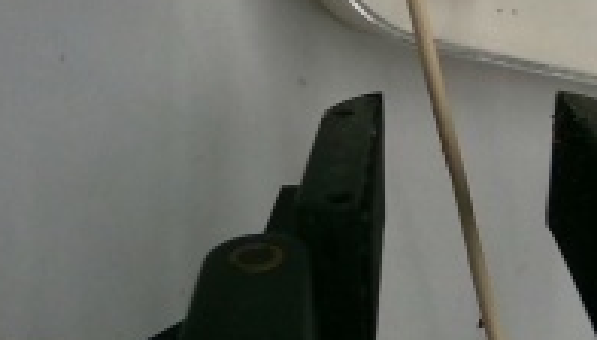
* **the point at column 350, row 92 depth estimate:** 148 mm.
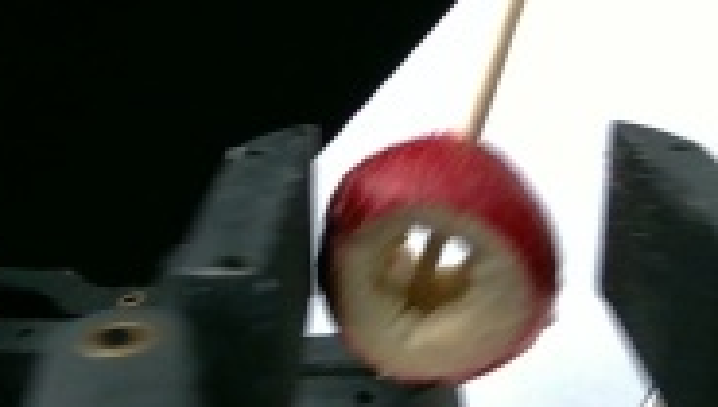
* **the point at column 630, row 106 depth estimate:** 298 mm.
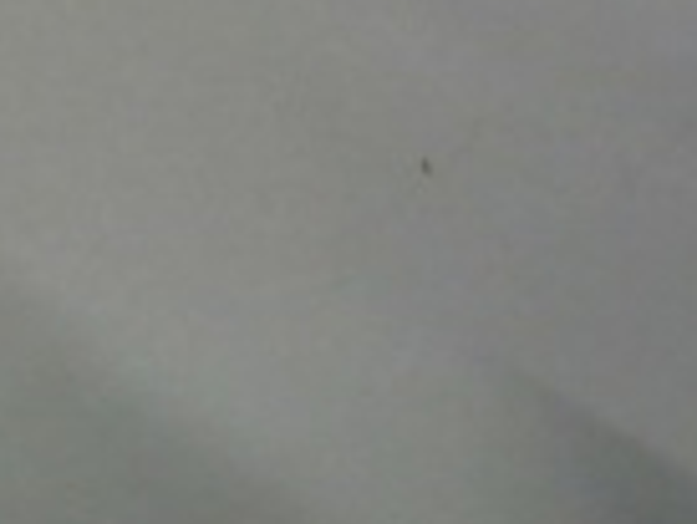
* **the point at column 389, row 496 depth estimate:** 119 mm.
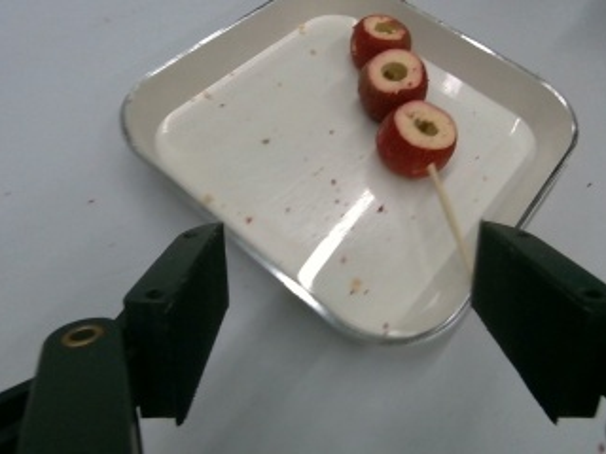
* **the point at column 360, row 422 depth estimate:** 129 mm.
